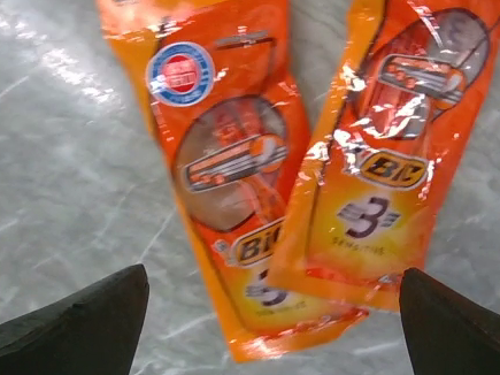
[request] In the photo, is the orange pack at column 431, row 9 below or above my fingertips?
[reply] Above
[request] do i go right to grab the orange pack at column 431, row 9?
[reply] Yes
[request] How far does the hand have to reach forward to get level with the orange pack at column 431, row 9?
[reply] About 8.9cm
